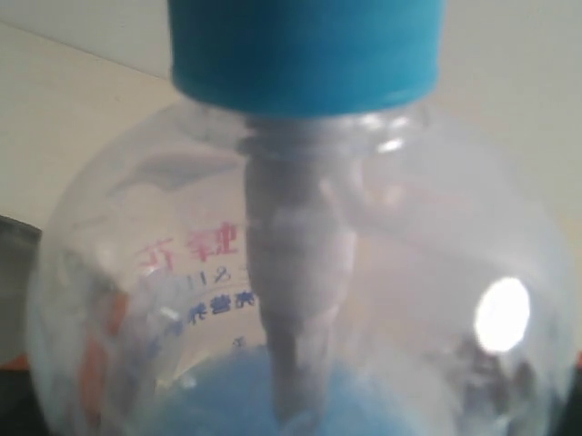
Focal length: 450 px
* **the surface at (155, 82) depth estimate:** 487 mm
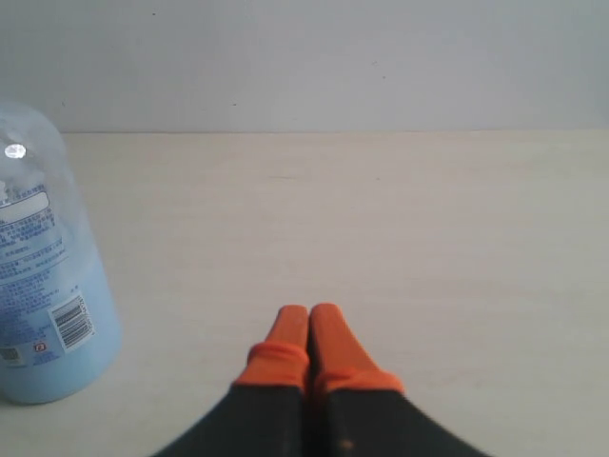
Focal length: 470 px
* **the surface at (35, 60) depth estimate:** 649 mm
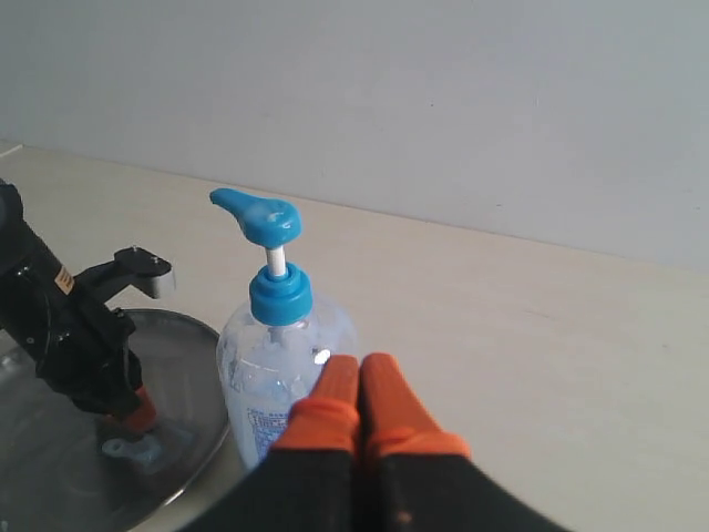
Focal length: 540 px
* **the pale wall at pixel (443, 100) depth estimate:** 648 mm
